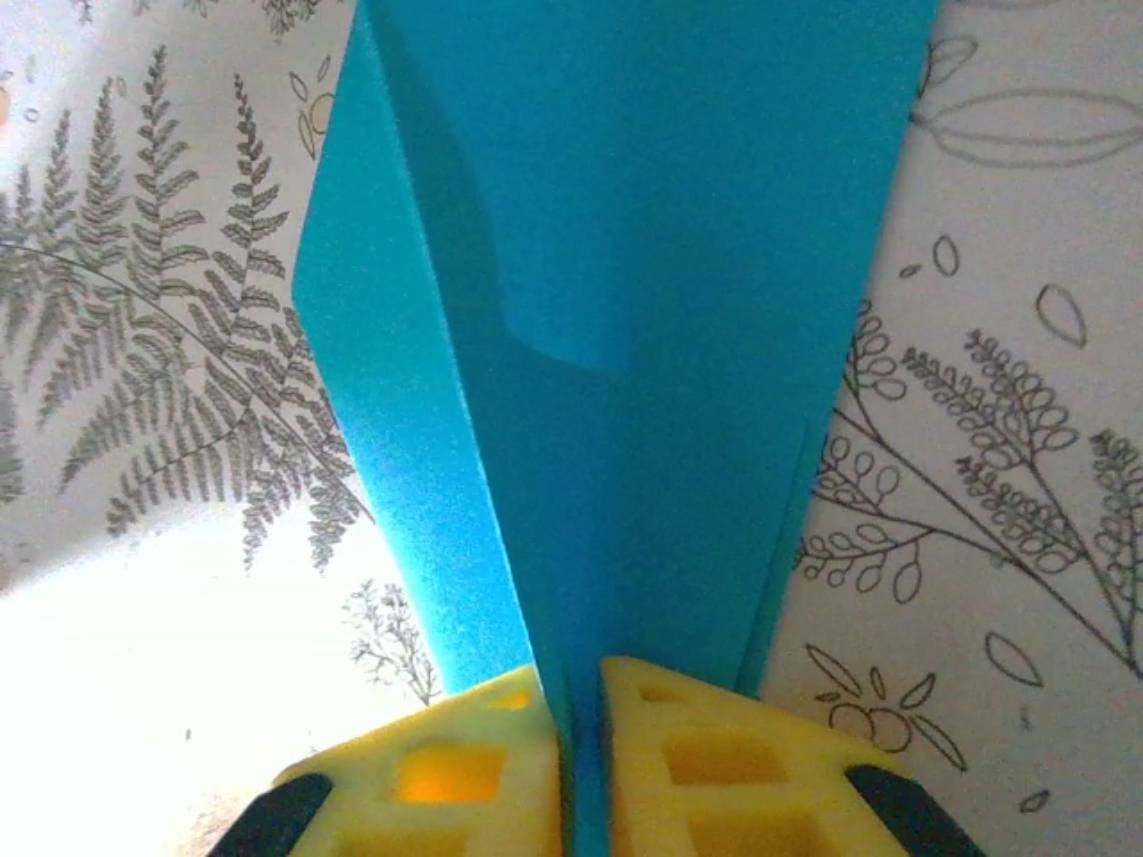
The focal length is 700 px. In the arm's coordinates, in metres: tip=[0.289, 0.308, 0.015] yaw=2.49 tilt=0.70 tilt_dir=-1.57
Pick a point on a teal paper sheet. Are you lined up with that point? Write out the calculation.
Teal paper sheet: pixel (625, 268)
Going straight down, the gripper lands at: (596, 687)
Error right in the image ≈ 0.011 m
Error up in the image ≈ 0.055 m
Image right, in the arm's axes = (cos(yaw), sin(yaw)) = (cos(2.49), sin(2.49)) = (-0.795, 0.606)
Image up, in the arm's axes = (-sin(yaw), cos(yaw)) = (-0.606, -0.795)
Move = error right × image right + error up × image up = 0.011 × (-0.795, 0.606) + 0.055 × (-0.606, -0.795) = (-0.042, -0.037) m
Target = tip + move = (0.289, 0.308) + (-0.042, -0.037) = (0.247, 0.271) m
Length of the move = √((-0.042)² + (-0.037)²) = 0.056 m
Lined up (within 0.02 m)? 0.056 ≥ 0.02, so no
